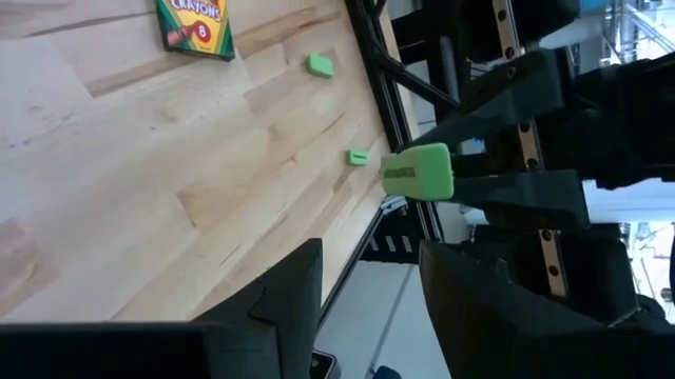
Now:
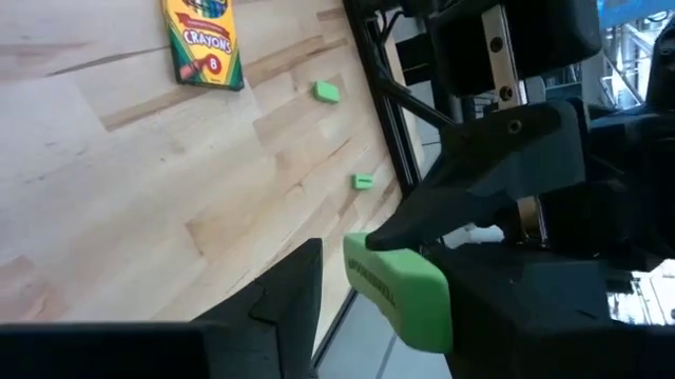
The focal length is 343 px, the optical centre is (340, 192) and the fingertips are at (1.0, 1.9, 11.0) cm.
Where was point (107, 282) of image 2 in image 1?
[98, 250]
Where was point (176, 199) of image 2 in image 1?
[167, 169]
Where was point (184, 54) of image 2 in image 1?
[171, 19]
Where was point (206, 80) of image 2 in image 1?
[195, 48]
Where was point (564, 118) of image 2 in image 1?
[546, 60]
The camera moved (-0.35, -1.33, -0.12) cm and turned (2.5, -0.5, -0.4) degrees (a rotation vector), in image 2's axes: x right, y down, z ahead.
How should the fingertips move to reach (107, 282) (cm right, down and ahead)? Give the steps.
Match in image 1: (98, 250)
Lens distortion: small
Corrected for the turn = (98, 250) rotated by (-2.5, 0.5, 0.4) degrees = (100, 263)
Disparity in y = 263 - 282 = -19 px
Pixels from centre = 263 - 192 = 71 px
Depth = (focal length * move down - pixels from centre * move ahead) / disparity = (343 * (-1.33) - 71 * (-0.12)) / (-19) = (-456.19 - (-8.52)) / (-19) = -447.67 / (-19) = 23.6 cm
Right of the camera ≈ -16.3 cm
Down from the camera ≈ 6.3 cm
From the fingertips = (right, down, depth) - fingertips = (-16.3, 6.3, 23.6) - (1.0, 1.9, 11.0) = (-17.3, 4.4, 12.6) cm
Between the fingers? no
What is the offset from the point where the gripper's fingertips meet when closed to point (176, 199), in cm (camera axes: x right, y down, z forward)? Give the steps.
Match in image 1: (167, 169)
Lens distortion: small
Corrected for the turn = (167, 169) rotated by (-2.5, 0.5, 0.4) degrees = (171, 183)
Disparity in y = 183 - 199 = -16 px
Pixels from centre = 183 - 192 = -9 px
Depth = (focal length * move down - pixels from centre * move ahead) / disparity = (343 * (-1.33) - (-9) * (-0.12)) / (-16) = (-456.19 - 1.08) / (-16) = -457.27 / (-16) = 28.6 cm
Right of the camera = (x - centre x) * depth / focal length = (176 - 340) * 28.6 / 343 = -13.7 cm
Down from the camera = (y - centre y) * depth / focal length = (199 - 192) * 28.6 / 343 = 0.6 cm
From the fingertips = (right, down, depth) - fingertips = (-13.7, 0.6, 28.6) - (1.0, 1.9, 11.0) = (-14.7, -1.3, 17.6) cm
Between the fingers? no
